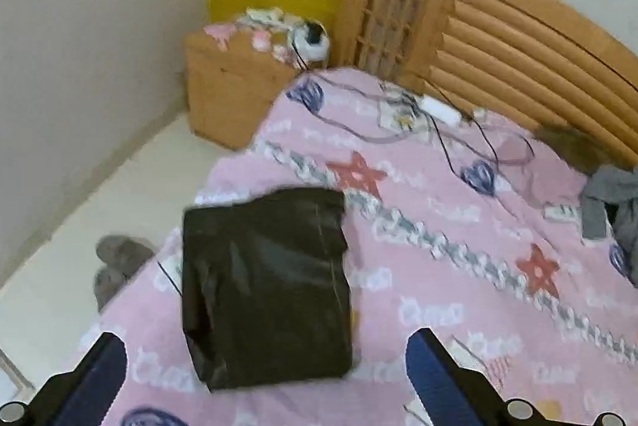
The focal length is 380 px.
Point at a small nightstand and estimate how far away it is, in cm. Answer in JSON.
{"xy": [228, 93], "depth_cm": 125.0}
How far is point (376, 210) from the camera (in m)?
0.839
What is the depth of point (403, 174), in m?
0.918
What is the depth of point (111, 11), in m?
0.967
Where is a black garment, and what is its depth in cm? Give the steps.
Pixel: (271, 287)
Edges: (180, 293), (348, 283)
Size in the image = √((348 - 180)² + (293 - 283)²) = 168 px
Actual size ≈ 30.6 cm
Distance = focal length × actual size / size in the image = 380 × 30.6 / 168 = 69.2 cm
